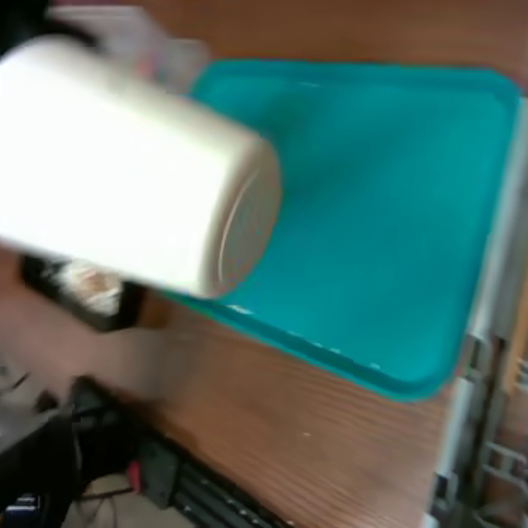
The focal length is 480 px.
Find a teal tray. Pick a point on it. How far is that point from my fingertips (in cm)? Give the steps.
Where the fingertips would meet: at (301, 436), depth ≈ 9.5 cm
Teal tray: at (389, 134), depth ≈ 47.0 cm
Forward = object depth - fingertip depth = 47.0 - 9.5 = 37.5 cm
Right of the fingertips ≈ 8.6 cm
Down from the fingertips ≈ -16.1 cm
Total distance = sqrt(forward^2 + right^2 + down^2) = sqrt(37.5^2 + 8.6^2 + (-16.1)^2) = 41.7 cm
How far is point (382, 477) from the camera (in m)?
0.443
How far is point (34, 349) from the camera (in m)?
0.790
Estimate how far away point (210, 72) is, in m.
0.606
